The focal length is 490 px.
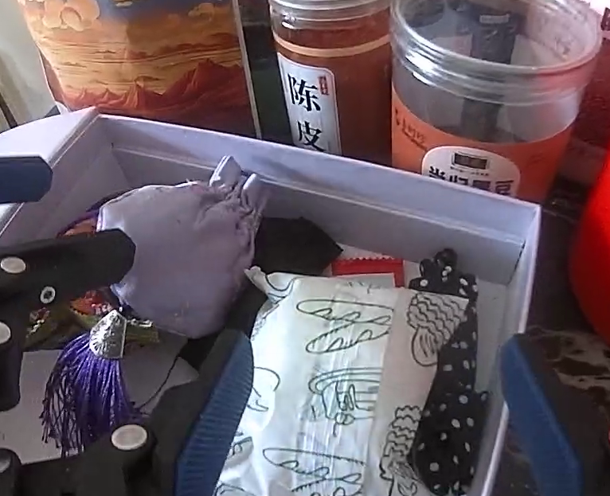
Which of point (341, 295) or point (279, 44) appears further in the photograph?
point (279, 44)

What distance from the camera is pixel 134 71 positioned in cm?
21.9

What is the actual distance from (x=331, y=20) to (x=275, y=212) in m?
0.095

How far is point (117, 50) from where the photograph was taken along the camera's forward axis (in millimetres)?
211

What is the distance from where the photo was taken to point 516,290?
17.3cm

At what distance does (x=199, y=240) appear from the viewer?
0.593 feet

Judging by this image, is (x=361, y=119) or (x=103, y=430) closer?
(x=103, y=430)

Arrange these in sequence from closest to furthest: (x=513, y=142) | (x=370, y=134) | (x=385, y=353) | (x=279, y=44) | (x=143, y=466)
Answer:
(x=143, y=466) → (x=385, y=353) → (x=513, y=142) → (x=279, y=44) → (x=370, y=134)

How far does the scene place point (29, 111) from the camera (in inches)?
29.95

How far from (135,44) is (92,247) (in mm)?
116

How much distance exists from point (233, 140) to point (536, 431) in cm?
17.2

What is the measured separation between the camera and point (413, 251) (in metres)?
0.216

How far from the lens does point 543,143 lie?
6.61 inches

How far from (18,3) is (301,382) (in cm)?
26.1

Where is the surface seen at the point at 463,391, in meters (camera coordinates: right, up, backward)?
(0.055, -0.052, -0.162)

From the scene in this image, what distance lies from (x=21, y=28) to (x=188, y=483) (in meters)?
0.746

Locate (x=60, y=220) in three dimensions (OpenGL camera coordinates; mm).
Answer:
(-128, 12, -233)

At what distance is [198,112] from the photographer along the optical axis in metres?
0.237

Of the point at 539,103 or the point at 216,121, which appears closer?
the point at 539,103

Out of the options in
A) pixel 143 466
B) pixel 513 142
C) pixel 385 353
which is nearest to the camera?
pixel 143 466

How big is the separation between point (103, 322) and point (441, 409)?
0.419ft

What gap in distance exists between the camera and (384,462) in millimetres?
124

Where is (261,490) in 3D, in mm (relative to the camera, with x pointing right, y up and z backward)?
(-16, -77, -142)
